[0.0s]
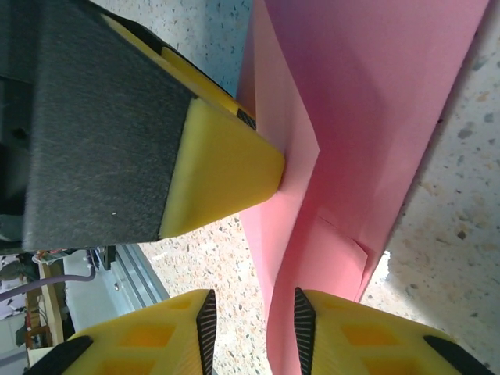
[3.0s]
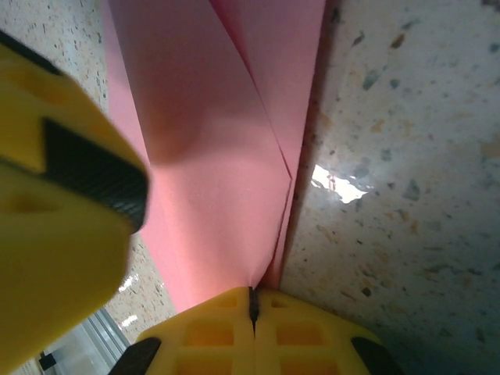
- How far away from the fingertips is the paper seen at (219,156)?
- Around 4.6 cm.
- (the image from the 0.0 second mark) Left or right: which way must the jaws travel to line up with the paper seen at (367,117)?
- Right.
